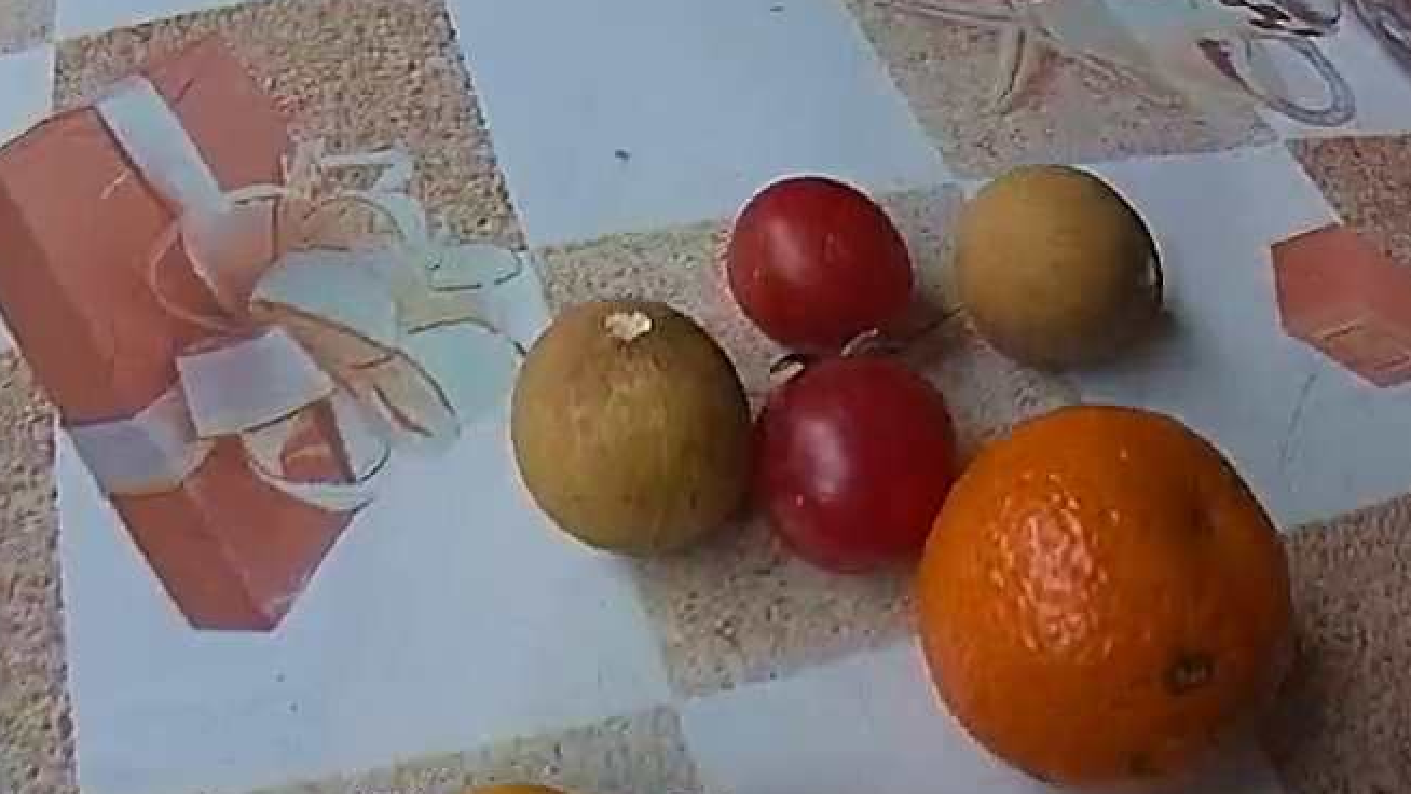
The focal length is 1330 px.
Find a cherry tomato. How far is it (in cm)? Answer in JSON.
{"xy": [857, 452], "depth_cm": 13.3}
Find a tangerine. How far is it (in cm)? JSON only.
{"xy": [1097, 596], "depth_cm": 10.9}
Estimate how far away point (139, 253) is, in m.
0.174
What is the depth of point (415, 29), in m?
0.200
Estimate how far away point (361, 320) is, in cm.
16.7
